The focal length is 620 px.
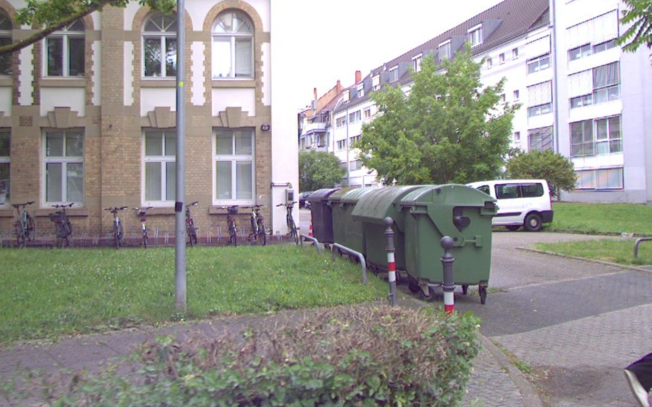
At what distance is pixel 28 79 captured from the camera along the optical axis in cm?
1678

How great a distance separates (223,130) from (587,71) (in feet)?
101

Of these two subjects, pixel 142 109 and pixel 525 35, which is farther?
pixel 525 35

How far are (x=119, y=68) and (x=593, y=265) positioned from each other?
12884 mm

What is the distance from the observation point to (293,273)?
369 inches

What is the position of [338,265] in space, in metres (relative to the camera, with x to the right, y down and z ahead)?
(0.18, 0.94, 9.86)

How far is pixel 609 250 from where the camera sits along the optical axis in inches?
532

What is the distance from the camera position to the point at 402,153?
111 feet

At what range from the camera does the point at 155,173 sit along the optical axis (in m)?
18.2

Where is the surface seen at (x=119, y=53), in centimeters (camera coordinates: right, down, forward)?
(-599, -420, 1717)

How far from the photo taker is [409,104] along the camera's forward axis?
37982mm

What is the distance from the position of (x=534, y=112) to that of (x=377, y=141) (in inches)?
684

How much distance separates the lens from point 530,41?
153ft

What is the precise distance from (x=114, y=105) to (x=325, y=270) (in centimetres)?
1034

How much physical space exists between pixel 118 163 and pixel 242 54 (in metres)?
4.98

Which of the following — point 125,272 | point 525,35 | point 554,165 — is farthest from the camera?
point 525,35

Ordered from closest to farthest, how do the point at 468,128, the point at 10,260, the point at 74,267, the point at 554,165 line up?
the point at 74,267 → the point at 10,260 → the point at 468,128 → the point at 554,165

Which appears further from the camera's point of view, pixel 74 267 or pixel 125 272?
pixel 74 267

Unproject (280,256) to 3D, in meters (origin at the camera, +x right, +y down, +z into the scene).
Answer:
(-0.86, 0.96, 11.48)

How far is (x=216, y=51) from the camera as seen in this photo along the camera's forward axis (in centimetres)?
1849

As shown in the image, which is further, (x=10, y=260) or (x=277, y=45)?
(x=277, y=45)

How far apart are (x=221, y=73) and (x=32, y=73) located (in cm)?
551

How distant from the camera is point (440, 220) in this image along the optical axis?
26.1ft
